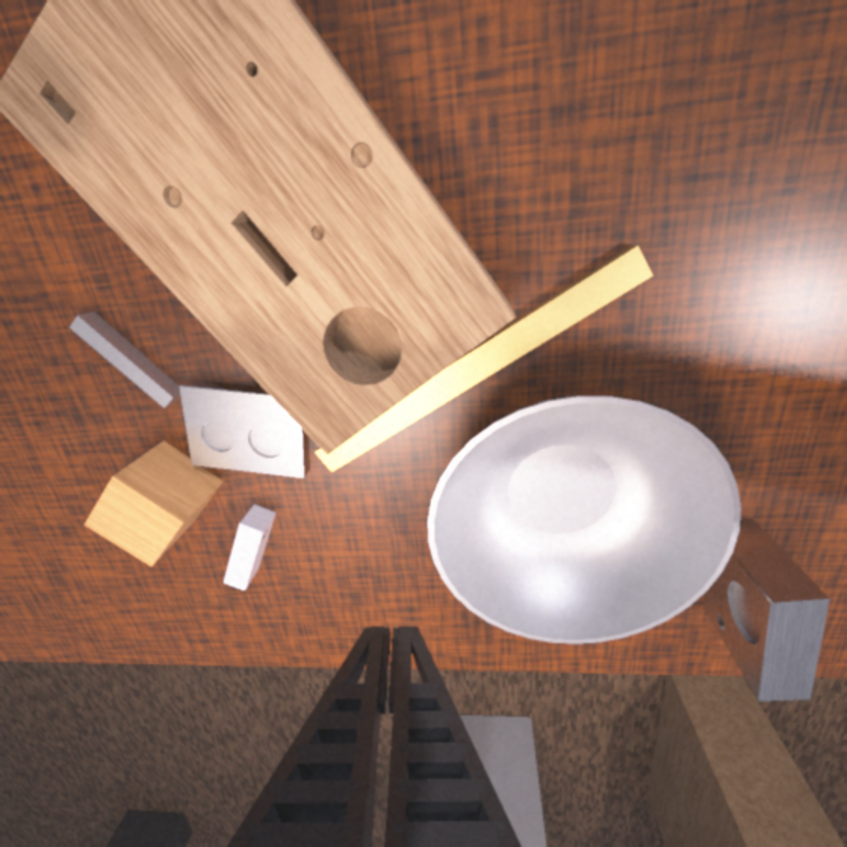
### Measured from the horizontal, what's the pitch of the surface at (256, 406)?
0°

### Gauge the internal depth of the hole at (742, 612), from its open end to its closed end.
0.3 centimeters

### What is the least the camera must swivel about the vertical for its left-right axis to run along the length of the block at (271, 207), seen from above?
51°

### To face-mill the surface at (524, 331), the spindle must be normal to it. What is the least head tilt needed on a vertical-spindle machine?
1°

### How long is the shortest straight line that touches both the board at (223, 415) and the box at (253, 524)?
3.3 centimeters

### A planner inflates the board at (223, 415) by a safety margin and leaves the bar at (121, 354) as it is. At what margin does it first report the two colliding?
0.4 centimeters

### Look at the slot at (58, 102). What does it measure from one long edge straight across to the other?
0.7 centimeters

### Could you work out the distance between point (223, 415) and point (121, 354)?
6.6 centimeters

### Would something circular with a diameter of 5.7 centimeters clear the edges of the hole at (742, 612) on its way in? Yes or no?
no

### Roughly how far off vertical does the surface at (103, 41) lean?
90°

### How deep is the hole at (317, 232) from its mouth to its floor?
0.4 centimeters

